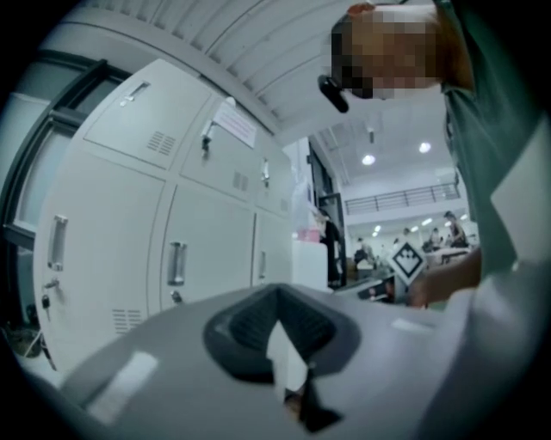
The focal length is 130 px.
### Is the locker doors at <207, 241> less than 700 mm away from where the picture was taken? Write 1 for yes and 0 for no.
1

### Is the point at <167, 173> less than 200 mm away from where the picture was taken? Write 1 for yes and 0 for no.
0

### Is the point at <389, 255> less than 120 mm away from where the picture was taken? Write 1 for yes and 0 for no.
0

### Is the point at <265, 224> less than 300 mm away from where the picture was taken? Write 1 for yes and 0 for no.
0

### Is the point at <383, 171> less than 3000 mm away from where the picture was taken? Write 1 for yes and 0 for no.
0

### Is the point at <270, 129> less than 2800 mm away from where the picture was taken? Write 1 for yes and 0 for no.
1

